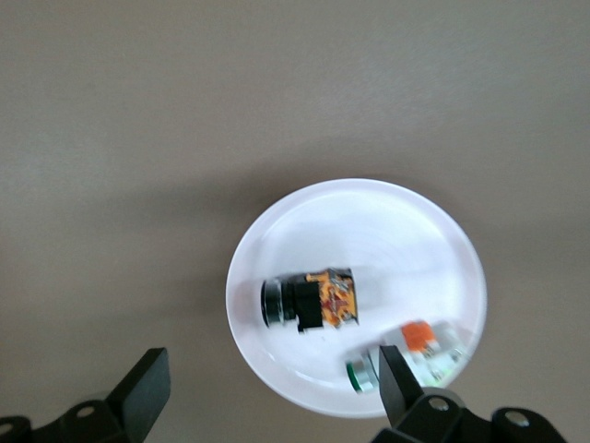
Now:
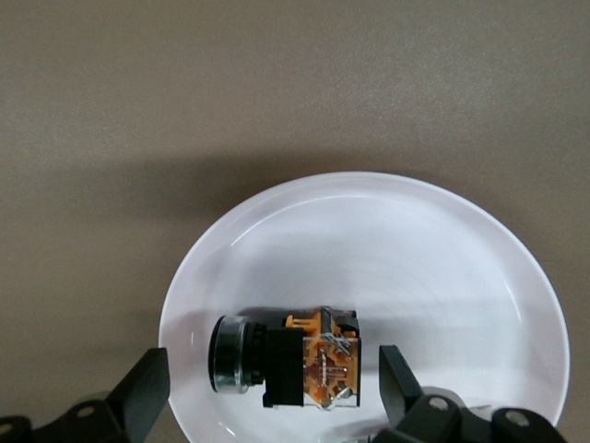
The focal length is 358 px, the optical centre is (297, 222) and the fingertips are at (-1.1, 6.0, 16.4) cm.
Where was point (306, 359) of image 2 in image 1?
[321, 297]
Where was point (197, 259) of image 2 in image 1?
[245, 245]
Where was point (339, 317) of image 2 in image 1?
[340, 272]
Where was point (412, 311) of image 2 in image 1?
[386, 263]
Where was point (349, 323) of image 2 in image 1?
[347, 274]
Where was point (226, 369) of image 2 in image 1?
[273, 312]
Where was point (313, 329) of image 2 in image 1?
[324, 280]
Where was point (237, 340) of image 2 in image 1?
[277, 292]
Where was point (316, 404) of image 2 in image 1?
[331, 325]
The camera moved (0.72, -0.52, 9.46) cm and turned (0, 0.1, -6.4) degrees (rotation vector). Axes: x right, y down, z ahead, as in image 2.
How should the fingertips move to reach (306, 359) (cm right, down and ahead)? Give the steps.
Match in image 1: (321, 297)
Lens distortion: small
Corrected for the turn = (321, 297) rotated by (0, -0.1, 6.4) degrees = (312, 299)
Shift in y = 299 - 359 = -60 px
Pixels from centre = 299 - 222 = 77 px
Depth = (focal length * move down - pixels from centre * move ahead) / shift = (358 * (-0.52) - 77 * 9.46) / (-60) = (-186.16 - 728.42) / (-60) = -914.58 / (-60) = 15.2 cm
Right of the camera = (x - centre x) * depth / focal length = (306 - 297) * 15.2 / 358 = 0.4 cm
Down from the camera = (y - centre y) * depth / focal length = (359 - 222) * 15.2 / 358 = 5.8 cm
Offset = (right, down, depth) - fingertips = (0.4, 5.8, 15.2) - (-1.1, 6.0, 16.4) = (1.5, -0.2, -1.2) cm
Would closing now pinch that exact spot? yes
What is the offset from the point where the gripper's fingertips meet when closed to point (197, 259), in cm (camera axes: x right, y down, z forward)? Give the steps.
Match in image 1: (245, 245)
Lens distortion: small
Corrected for the turn = (245, 245) rotated by (0, -0.1, 6.4) degrees = (242, 239)
Shift in x = 242 - 197 = 45 px
Pixels from centre = 242 - 297 = -55 px
Depth = (focal length * move right - pixels from centre * move ahead) / shift = (358 * 0.72 - (-55) * 9.46) / 45 = (257.76 - (-520.3)) / 45 = 778.06 / 45 = 17.3 cm
Right of the camera = (x - centre x) * depth / focal length = (197 - 297) * 17.3 / 358 = -4.8 cm
Down from the camera = (y - centre y) * depth / focal length = (259 - 222) * 17.3 / 358 = 1.8 cm
Offset = (right, down, depth) - fingertips = (-4.8, 1.8, 17.3) - (-1.1, 6.0, 16.4) = (-3.7, -4.2, 0.9) cm
Would closing now pinch that exact spot? no
